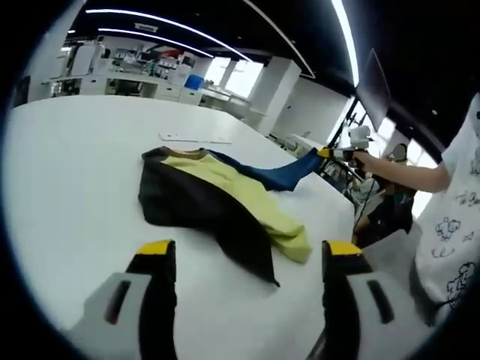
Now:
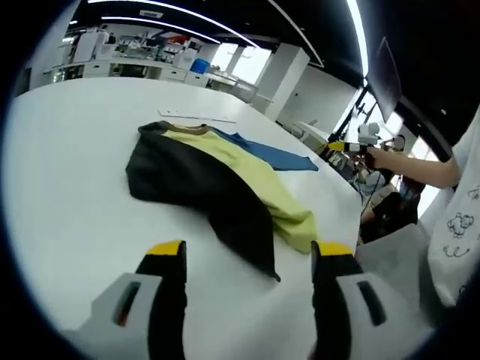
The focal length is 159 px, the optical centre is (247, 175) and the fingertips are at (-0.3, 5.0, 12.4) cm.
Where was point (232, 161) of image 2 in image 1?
[229, 183]
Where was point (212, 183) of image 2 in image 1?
[213, 206]
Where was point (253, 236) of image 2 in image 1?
[254, 251]
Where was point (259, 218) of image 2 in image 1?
[257, 236]
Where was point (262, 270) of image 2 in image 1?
[264, 278]
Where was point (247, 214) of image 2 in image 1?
[248, 233]
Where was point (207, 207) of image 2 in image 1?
[212, 228]
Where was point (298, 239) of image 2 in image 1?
[294, 251]
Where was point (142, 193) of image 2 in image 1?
[156, 218]
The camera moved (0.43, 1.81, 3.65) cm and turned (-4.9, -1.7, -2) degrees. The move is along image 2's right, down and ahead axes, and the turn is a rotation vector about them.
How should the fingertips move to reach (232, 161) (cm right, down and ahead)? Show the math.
Match in image 1: (229, 183)
Lens distortion: small
Without the rotation = (229, 183) rotated by (4.9, 1.7, 2) degrees = (234, 169)
Parallax in y = 169 - 161 = 8 px, too small to triangulate
Estimated depth ≈ 33.5 cm
Right of the camera = (x - centre x) · depth / focal length = (232 - 247) · 33.5 / 159 = -3.2 cm
Down from the camera = (y - centre y) · depth / focal length = (161 - 175) · 33.5 / 159 = -2.9 cm
From the fingertips = (right, down, depth) - fingertips = (-3.2, -2.9, 33.5) - (-0.3, 5.0, 12.4) = (-2.9, -7.9, 21.1) cm
Would the fingertips close on that exact spot? no
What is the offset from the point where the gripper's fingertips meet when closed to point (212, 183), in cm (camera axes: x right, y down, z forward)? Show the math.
Match in image 1: (213, 206)
Lens distortion: too large to triangulate
Estimated depth ≈ 18.2 cm
Right of the camera = (x - centre x) · depth / focal length = (212 - 247) · 18.2 / 159 = -4.0 cm
Down from the camera = (y - centre y) · depth / focal length = (183 - 175) · 18.2 / 159 = 0.9 cm
From the fingertips = (right, down, depth) - fingertips = (-4.0, 0.9, 18.2) - (-0.3, 5.0, 12.4) = (-3.7, -4.1, 5.8) cm
Would the fingertips close on that exact spot? no
